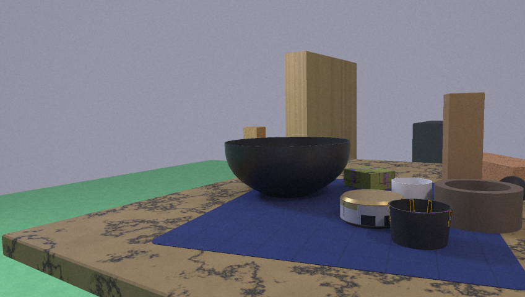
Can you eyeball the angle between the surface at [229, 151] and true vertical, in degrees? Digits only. 3
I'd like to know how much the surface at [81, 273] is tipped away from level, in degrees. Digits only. 90
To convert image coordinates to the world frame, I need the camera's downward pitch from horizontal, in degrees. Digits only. 5
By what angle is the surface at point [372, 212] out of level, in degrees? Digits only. 90
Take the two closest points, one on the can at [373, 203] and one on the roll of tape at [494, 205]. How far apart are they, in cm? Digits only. 4
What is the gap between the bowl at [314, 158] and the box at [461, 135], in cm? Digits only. 15
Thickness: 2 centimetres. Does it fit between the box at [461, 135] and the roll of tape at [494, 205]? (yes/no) Yes
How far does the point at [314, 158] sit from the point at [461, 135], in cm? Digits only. 22
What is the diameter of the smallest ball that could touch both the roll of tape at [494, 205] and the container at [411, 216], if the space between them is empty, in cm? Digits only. 4
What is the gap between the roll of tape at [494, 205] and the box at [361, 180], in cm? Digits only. 16
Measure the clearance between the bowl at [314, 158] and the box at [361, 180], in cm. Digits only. 3
